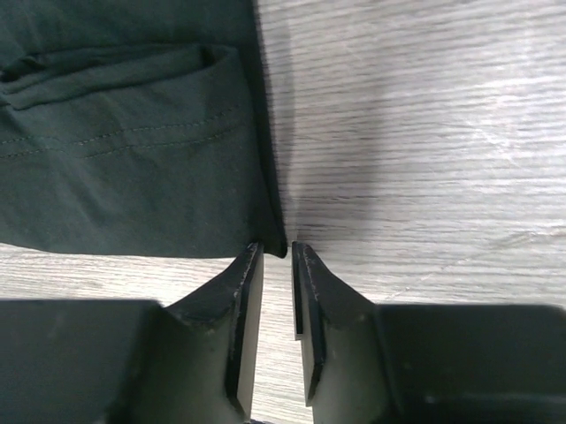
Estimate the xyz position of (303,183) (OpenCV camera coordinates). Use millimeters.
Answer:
(8, -11, 136)

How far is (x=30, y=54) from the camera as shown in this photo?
137 mm

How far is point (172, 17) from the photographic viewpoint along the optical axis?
11.6 cm

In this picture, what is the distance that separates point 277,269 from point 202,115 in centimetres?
7.6

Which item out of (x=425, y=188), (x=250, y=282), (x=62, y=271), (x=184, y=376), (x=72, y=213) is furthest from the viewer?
(x=62, y=271)

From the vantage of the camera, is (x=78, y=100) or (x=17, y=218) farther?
(x=17, y=218)

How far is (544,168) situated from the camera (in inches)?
4.32

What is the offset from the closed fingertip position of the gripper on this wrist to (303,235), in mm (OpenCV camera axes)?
(11, -8, -1)

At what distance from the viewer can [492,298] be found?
5.37 inches

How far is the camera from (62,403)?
0.03m

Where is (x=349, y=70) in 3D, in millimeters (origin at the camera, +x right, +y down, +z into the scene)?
(21, -46, 112)

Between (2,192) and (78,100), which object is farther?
(2,192)

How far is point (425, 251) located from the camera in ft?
0.44

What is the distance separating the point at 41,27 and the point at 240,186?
3.82 inches

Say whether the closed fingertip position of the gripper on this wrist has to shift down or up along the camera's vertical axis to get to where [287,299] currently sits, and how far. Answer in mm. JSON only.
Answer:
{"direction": "down", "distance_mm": 24}

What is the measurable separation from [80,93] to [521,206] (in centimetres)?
16.9

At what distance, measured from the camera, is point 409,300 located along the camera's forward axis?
0.15 meters

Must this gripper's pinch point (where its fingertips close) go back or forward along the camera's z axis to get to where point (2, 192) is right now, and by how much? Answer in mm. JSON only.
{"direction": "forward", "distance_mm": 25}

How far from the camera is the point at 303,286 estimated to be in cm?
9.8

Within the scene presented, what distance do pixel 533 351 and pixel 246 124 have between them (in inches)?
4.33

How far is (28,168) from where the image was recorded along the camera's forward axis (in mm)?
165

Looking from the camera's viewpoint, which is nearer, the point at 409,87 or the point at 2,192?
the point at 409,87

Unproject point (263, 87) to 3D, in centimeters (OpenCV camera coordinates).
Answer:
(-0.7, -4.4, 12.1)

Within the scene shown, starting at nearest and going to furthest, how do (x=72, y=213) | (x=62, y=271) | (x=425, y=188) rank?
(x=425, y=188) → (x=72, y=213) → (x=62, y=271)

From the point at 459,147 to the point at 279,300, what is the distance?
0.10 metres

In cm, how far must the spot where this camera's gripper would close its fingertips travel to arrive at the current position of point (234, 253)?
2.1

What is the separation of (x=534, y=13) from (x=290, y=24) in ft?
0.23
